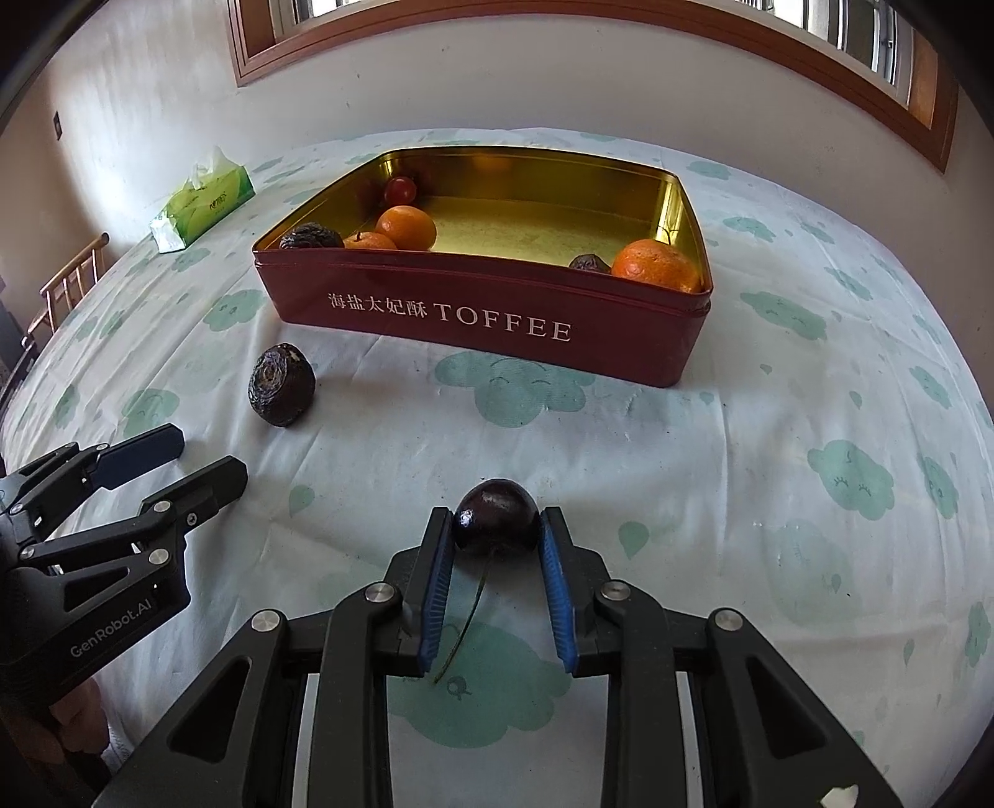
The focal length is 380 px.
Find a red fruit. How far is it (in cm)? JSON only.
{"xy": [402, 189], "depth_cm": 26.8}
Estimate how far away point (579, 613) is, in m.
0.072
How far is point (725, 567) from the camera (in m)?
0.114
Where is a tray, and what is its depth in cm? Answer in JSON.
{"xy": [495, 284], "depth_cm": 14.5}
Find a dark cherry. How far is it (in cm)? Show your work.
Pixel: (498, 520)
Endpoints: (455, 518), (540, 518)
Apparent size = 540 − 455 = 85 px
Real size ≈ 2.6 cm
Distance from the camera = focal length × real size / apparent size = 380 × 2.6 / 85 = 11.6 cm
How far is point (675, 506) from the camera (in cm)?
13.0
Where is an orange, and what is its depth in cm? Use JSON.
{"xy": [405, 225], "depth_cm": 20.8}
